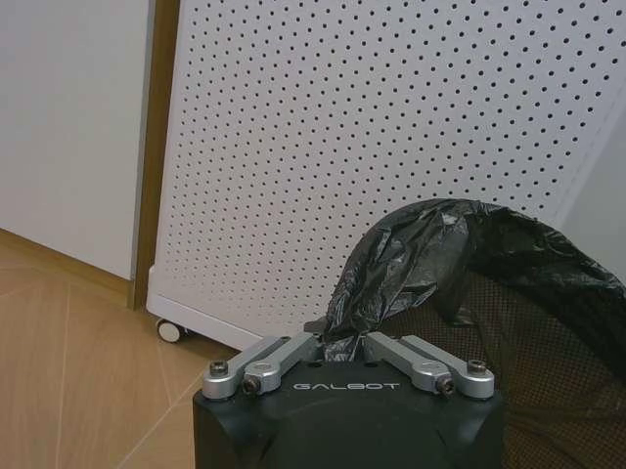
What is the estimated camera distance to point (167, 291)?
2.168 feet

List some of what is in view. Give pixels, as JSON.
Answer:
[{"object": "black liner bag", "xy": [412, 259]}]

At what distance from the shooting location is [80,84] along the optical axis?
606 mm

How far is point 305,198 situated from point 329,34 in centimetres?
20.4

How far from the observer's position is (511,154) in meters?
0.439

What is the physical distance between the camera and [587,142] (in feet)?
1.366

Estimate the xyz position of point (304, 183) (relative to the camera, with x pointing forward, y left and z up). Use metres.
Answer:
(0.522, 0.014, 0.079)

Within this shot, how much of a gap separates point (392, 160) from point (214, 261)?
31.6 centimetres

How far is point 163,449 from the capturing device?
51.8 centimetres

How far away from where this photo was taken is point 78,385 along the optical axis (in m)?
0.577

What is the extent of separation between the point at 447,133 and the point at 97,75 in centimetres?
53.0

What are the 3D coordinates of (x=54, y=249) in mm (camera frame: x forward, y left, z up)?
(759, 519, -16)

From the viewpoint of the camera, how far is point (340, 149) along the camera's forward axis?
1.621ft

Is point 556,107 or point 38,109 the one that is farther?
point 38,109

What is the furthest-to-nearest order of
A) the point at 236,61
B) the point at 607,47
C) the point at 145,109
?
1. the point at 145,109
2. the point at 236,61
3. the point at 607,47

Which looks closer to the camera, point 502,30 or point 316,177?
point 502,30

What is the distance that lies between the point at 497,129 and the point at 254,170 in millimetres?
311

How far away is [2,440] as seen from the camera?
0.480 m
